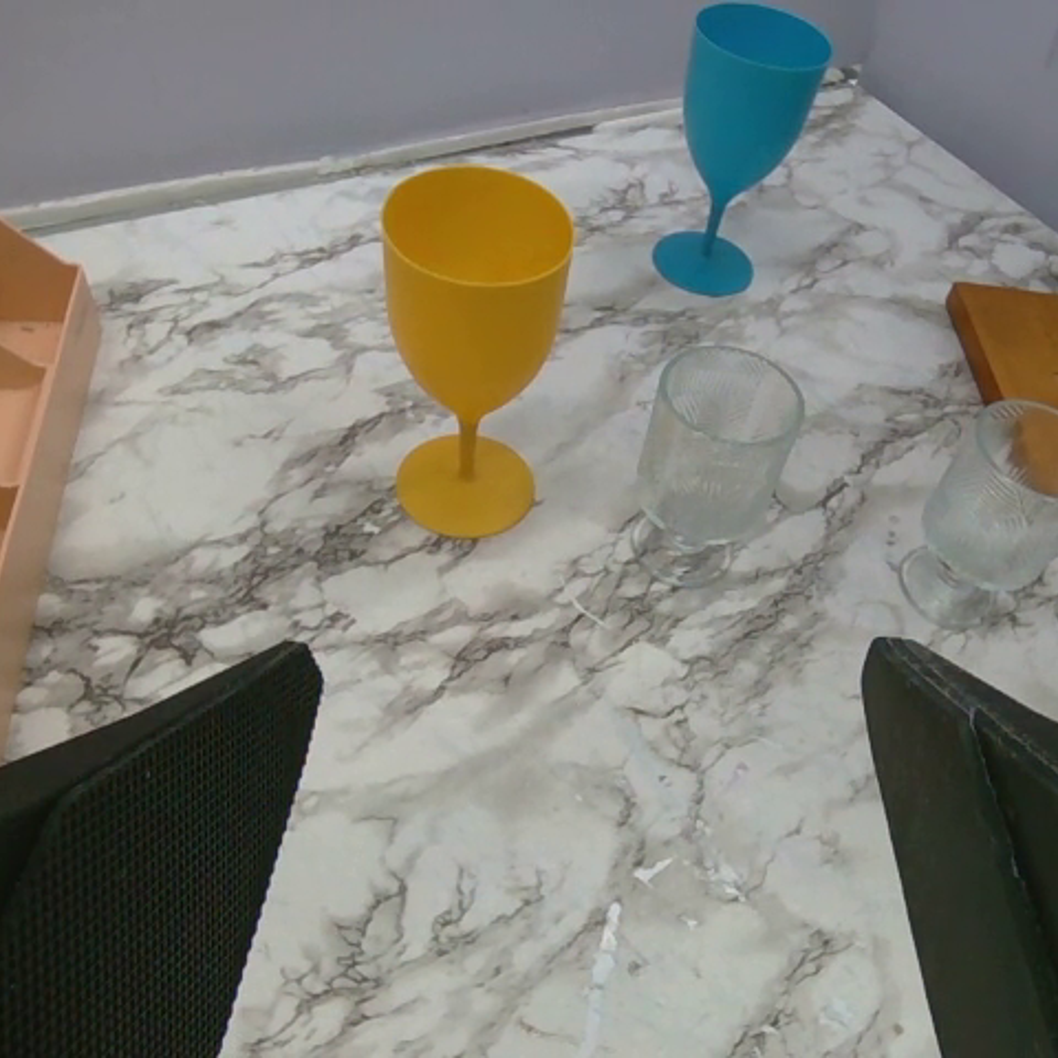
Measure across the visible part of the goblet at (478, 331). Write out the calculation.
Real size ~ 18.4 cm
Endpoints: (478, 166), (478, 536)
Apparent size = 536 - 166 = 370 px
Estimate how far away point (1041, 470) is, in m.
0.479
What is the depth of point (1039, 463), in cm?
47.8
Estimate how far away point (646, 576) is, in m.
0.507
